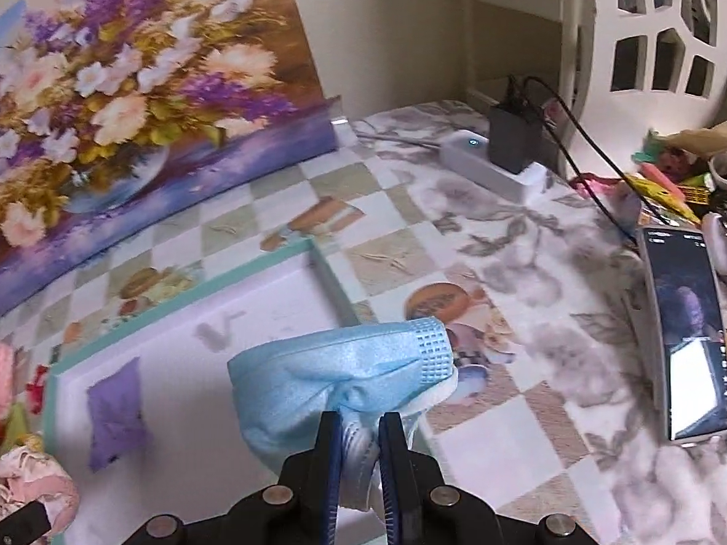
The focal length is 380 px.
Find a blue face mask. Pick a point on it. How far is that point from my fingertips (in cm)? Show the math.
Where the fingertips would meet: at (358, 425), depth ≈ 12.9 cm
Blue face mask: at (360, 373), depth ≈ 13.0 cm
Ahead = object depth − fingertip depth = 13.0 − 12.9 = 0.1 cm
Right of the fingertips ≈ 0.1 cm
Down from the fingertips ≈ -1.9 cm
Straight-line distance = √(ahead² + right² + down²) = √(0.1² + 0.1² + (-1.9)²) = 1.9 cm
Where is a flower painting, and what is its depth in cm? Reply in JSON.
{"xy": [158, 79], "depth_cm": 32.6}
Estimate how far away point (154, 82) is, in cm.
32.6
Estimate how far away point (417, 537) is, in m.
0.067
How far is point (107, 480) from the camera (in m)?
0.238
